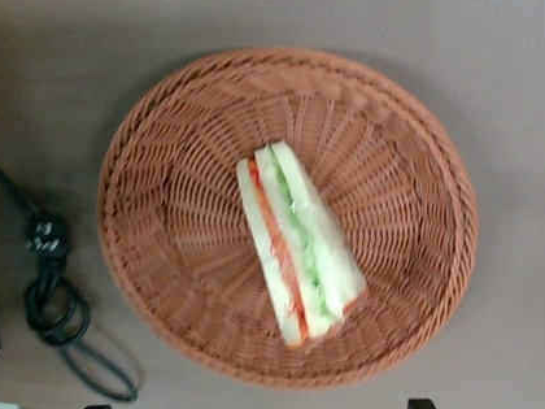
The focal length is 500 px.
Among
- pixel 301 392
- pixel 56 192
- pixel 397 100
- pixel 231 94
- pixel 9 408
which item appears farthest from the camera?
pixel 9 408

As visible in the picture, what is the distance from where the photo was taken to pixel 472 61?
36.6 cm

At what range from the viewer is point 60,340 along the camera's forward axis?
514mm

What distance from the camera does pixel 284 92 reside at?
38.7cm

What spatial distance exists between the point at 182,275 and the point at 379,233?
0.594 feet

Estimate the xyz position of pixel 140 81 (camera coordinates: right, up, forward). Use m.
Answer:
(-0.101, 0.095, 0.414)

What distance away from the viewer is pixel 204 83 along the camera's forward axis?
0.353m

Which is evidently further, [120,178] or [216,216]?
[216,216]

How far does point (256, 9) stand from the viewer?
14.93 inches

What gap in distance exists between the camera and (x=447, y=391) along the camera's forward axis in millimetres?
493

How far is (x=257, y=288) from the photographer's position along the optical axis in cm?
46.0

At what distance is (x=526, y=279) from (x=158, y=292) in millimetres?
327

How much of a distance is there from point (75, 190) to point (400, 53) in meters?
0.297

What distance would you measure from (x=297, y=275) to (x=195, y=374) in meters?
0.249

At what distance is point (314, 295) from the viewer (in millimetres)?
334

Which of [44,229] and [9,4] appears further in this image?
[44,229]

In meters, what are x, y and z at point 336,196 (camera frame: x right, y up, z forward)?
(0.053, 0.006, 0.409)

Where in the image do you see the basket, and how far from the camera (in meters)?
(171, 157), 0.425 meters
